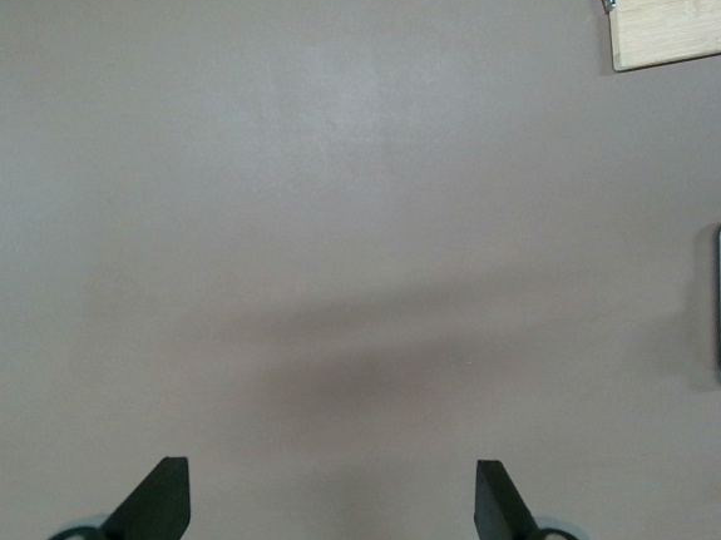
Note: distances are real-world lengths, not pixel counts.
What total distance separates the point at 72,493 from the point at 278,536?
26.9cm

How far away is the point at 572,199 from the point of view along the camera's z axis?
54.2 cm

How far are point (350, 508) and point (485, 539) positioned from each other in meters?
0.528

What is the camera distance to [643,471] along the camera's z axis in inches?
23.33

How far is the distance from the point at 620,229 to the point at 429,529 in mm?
436

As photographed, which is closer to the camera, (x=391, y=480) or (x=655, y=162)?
(x=655, y=162)

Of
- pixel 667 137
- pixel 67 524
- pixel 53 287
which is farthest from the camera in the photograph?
pixel 67 524

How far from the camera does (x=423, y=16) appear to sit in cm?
51.4

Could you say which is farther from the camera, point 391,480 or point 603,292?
point 391,480

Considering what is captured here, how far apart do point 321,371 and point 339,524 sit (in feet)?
0.685

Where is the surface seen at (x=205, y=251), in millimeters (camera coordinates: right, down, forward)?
(-177, -21, 556)

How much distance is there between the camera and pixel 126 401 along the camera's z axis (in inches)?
23.07

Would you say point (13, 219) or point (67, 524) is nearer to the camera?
point (13, 219)

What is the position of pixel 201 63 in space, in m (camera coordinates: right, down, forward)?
(-0.169, -0.220, 0.524)

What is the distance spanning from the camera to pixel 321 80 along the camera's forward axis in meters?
0.525

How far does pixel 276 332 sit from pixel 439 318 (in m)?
0.191

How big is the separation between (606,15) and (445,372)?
424 mm

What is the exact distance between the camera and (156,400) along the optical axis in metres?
0.585

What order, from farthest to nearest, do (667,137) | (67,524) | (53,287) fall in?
(67,524), (53,287), (667,137)

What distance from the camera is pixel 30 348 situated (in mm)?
577

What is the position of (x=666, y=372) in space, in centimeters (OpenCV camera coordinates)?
(36.8, 12.4, 57.2)

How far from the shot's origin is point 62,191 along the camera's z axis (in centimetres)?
54.7

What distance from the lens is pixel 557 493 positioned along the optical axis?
599 mm
